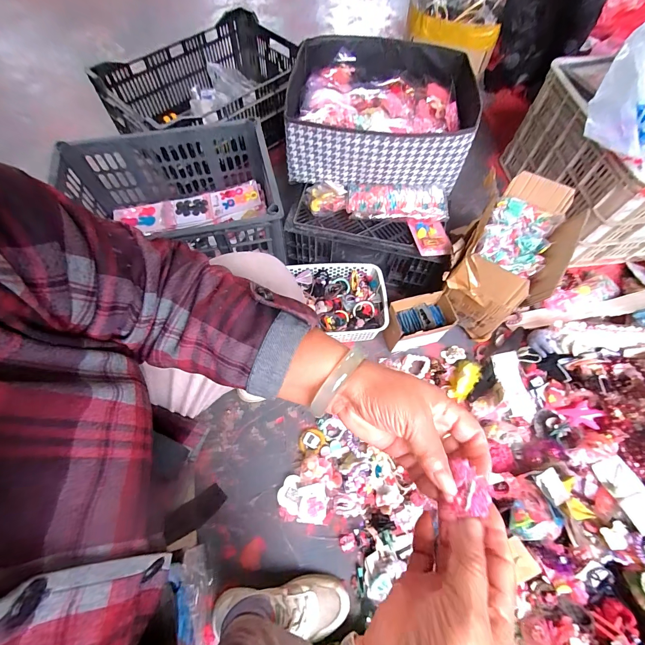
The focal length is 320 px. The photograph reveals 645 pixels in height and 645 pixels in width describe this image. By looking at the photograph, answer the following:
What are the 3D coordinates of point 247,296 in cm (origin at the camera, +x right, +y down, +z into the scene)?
(-6.7, -2.4, 28.7)

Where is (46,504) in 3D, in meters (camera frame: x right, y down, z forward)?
(-0.153, 0.101, 0.178)

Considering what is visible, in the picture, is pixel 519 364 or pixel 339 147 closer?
pixel 339 147

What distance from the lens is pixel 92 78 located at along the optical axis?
1.00 meters

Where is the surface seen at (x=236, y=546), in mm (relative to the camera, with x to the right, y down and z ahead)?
(-175, 456, 654)

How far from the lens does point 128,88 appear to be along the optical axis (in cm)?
110.1

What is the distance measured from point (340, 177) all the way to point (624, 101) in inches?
23.35

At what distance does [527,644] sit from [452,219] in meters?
1.06

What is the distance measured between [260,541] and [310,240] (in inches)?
26.79

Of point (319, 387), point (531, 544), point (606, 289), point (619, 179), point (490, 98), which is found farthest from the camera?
point (490, 98)

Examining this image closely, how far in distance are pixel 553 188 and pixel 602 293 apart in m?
0.34

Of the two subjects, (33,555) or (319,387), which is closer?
(33,555)

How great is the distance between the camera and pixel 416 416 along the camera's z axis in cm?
24.0

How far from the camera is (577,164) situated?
2.777ft

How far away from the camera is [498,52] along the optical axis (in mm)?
1171

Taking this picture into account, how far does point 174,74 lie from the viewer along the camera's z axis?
1.20 m

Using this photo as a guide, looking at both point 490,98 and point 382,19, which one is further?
point 382,19

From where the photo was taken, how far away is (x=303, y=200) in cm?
81.7

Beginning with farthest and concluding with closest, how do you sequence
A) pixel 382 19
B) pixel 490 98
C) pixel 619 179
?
pixel 382 19
pixel 490 98
pixel 619 179

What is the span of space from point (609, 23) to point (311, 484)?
1700 millimetres

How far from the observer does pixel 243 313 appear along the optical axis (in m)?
0.28

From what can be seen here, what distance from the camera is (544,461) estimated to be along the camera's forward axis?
0.67 m

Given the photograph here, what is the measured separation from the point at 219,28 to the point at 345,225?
101.1cm
